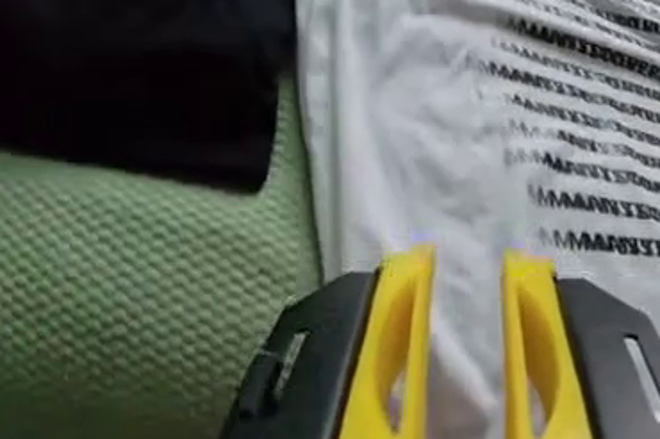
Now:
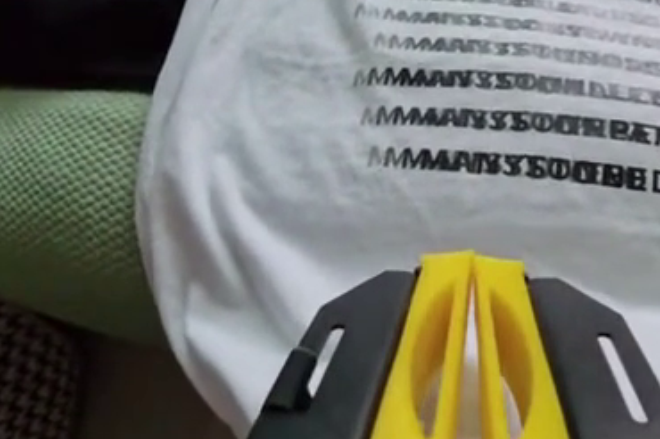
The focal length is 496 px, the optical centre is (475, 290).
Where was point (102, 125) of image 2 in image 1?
[167, 231]
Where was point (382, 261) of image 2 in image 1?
hidden
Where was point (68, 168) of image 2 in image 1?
[121, 291]
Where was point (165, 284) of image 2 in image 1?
out of view
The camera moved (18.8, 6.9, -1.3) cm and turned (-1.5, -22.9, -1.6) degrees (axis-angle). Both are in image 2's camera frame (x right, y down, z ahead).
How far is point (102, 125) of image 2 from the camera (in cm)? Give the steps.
Same point in image 1: (167, 231)
Lens distortion: too large to triangulate
Depth ≈ 25.7 cm
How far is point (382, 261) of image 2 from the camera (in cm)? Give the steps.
Same point in image 1: hidden, so can't triangulate
Depth ≈ 22.8 cm
